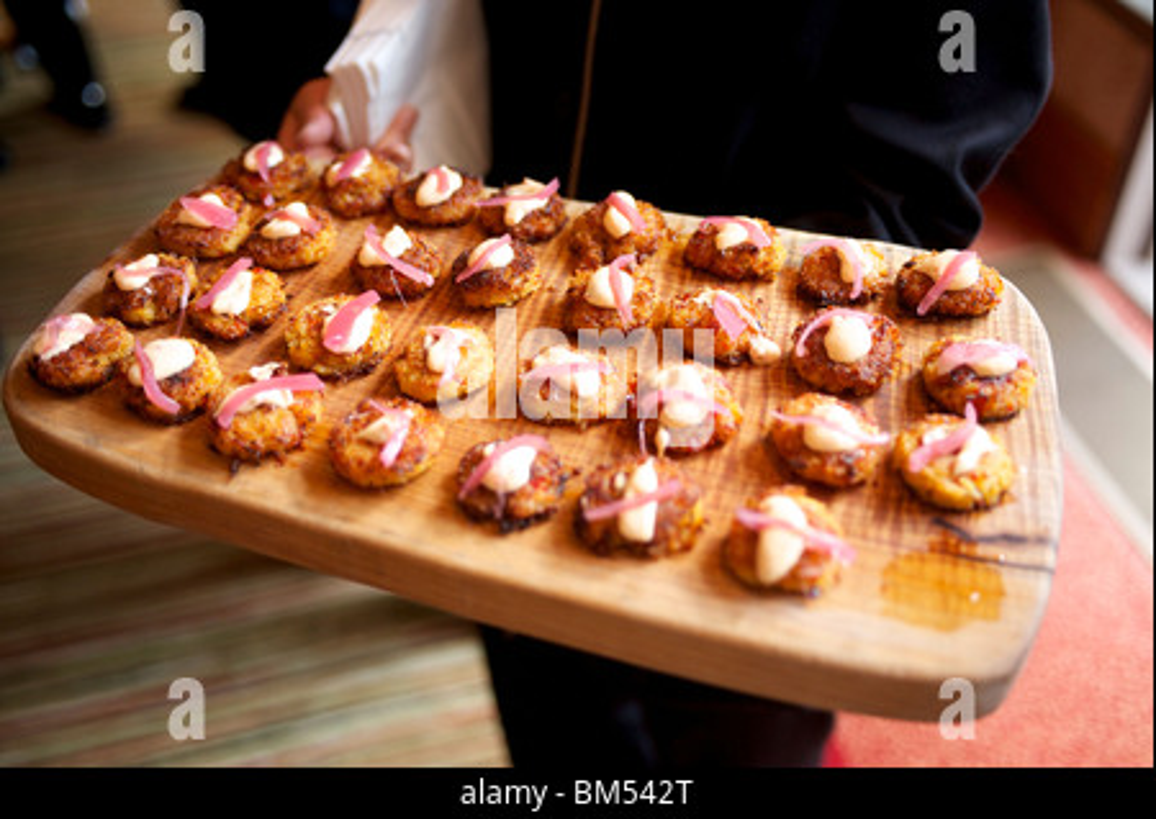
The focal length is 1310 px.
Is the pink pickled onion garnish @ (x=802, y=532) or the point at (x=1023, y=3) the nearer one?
the pink pickled onion garnish @ (x=802, y=532)

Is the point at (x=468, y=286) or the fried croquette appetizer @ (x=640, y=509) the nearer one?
the fried croquette appetizer @ (x=640, y=509)

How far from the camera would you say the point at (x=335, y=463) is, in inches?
19.0 inches

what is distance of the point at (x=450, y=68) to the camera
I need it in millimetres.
670 millimetres

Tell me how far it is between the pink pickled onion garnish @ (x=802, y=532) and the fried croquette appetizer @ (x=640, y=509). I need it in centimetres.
5.5 centimetres

